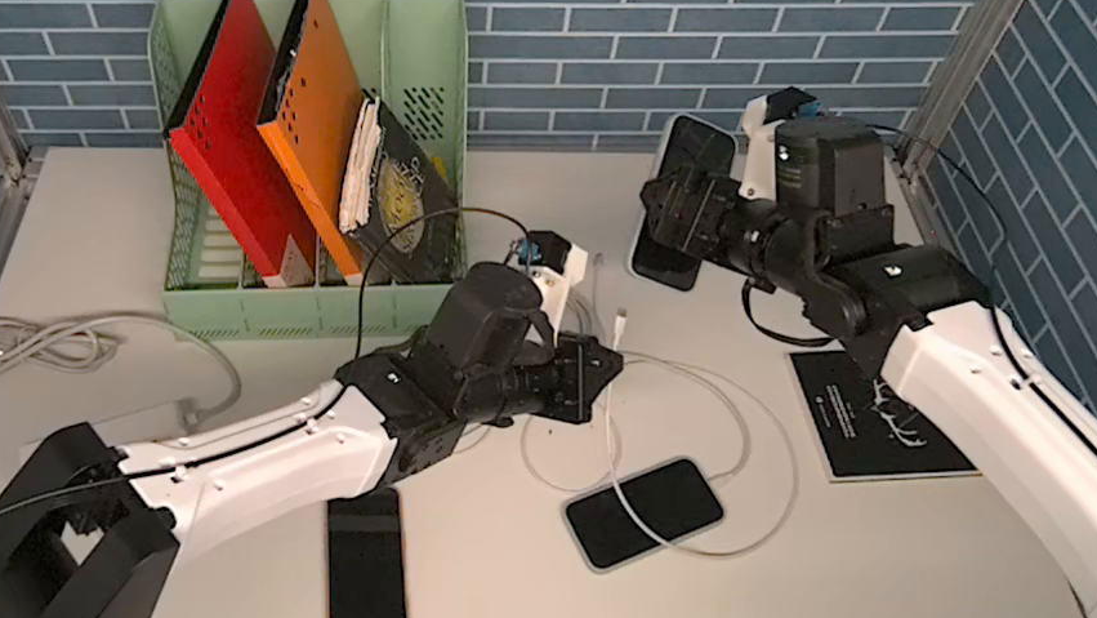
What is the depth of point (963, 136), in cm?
118.5
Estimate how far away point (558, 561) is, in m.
0.896
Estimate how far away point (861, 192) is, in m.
0.607
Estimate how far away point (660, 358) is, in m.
1.036
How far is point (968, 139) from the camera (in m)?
1.164
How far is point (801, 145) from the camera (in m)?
0.617
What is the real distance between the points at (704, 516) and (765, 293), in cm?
30.8
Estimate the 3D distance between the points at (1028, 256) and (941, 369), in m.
0.648
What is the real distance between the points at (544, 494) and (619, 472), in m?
0.080
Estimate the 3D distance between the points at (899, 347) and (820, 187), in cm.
11.9
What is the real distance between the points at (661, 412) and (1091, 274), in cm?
45.0
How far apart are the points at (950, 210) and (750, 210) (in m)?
0.676
